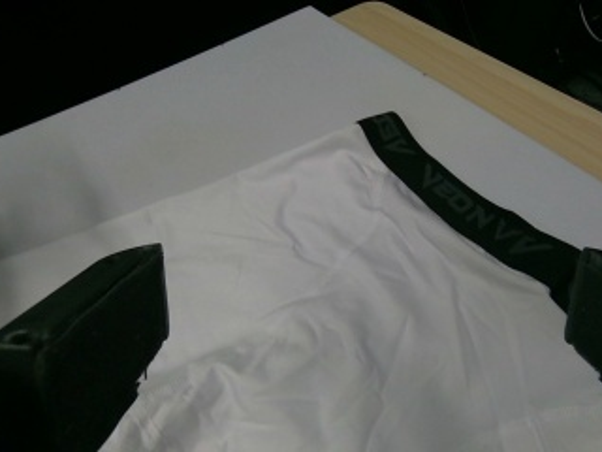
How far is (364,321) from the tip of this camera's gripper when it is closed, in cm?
13.8

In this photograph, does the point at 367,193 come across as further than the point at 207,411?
Yes

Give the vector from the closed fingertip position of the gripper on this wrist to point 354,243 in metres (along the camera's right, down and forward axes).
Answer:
(0.021, 0.006, 0.166)

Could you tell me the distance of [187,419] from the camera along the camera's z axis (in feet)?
0.69

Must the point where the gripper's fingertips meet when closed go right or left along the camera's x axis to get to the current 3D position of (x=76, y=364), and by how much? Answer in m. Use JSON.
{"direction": "left", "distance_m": 0.047}

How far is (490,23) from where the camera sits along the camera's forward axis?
1218 mm

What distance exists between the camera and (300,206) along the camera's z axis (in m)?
0.31

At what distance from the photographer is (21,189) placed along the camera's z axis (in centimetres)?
36.8

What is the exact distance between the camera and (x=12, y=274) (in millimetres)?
310

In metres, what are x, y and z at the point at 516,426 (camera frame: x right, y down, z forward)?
(0.107, 0.099, 0.195)

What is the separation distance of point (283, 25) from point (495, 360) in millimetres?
431

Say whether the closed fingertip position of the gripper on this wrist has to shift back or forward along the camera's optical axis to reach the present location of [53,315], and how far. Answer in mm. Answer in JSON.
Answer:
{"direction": "back", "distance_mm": 52}

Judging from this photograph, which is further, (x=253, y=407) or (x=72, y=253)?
(x=72, y=253)

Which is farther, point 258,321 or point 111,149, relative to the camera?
point 111,149

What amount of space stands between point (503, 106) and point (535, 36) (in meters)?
1.12

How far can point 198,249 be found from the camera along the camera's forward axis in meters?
0.30

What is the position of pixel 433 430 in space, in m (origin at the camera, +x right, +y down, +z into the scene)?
(0.066, 0.102, 0.200)

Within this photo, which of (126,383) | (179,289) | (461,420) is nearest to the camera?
(126,383)

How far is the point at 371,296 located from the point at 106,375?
0.651ft

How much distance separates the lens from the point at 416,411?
206 millimetres

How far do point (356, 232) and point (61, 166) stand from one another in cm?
27.9

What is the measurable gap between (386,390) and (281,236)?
12.7 centimetres

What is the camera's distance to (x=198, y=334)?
0.26 meters

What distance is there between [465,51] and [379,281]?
1.063 ft

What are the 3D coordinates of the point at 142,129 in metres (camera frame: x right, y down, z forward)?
(-0.151, -0.093, 0.400)

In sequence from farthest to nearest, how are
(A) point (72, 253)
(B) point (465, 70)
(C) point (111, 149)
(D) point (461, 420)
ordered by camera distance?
1. (B) point (465, 70)
2. (C) point (111, 149)
3. (A) point (72, 253)
4. (D) point (461, 420)

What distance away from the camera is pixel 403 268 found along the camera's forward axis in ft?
0.85
